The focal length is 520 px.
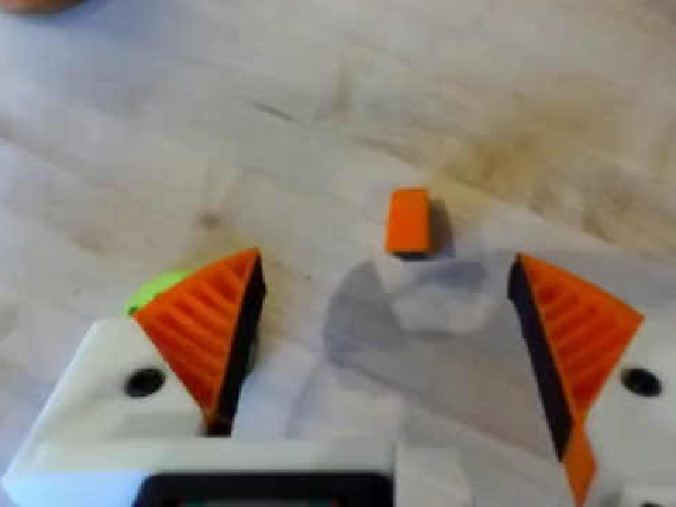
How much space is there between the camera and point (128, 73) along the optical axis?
381 mm

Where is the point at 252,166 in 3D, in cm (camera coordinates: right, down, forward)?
(-5.7, -5.9, 35.6)

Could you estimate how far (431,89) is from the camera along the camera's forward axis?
13.14 inches

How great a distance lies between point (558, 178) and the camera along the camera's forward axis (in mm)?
313

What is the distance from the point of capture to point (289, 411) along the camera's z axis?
1.112 feet

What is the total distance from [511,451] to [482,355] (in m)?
0.06

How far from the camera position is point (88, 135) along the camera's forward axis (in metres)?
0.38

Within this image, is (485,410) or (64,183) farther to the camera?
(64,183)

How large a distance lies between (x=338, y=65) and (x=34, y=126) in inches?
8.95

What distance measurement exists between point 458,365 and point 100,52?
0.33 m

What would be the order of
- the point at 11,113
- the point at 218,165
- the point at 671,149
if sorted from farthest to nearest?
the point at 11,113 > the point at 218,165 > the point at 671,149

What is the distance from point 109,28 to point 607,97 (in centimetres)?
35.0

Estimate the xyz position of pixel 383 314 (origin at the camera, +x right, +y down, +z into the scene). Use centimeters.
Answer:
(3.0, 3.9, 33.0)

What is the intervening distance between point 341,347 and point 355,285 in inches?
1.61

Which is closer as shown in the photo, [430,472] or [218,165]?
[430,472]

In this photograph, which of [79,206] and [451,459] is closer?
[451,459]

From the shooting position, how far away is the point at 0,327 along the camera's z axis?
15.22 inches

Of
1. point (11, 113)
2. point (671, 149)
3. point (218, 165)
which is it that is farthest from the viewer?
point (11, 113)

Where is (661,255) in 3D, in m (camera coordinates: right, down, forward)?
(0.196, 0.001, 0.297)

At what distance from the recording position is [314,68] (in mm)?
352

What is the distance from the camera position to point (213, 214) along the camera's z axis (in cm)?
36.0

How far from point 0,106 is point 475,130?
13.59 inches

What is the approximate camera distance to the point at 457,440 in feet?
1.04
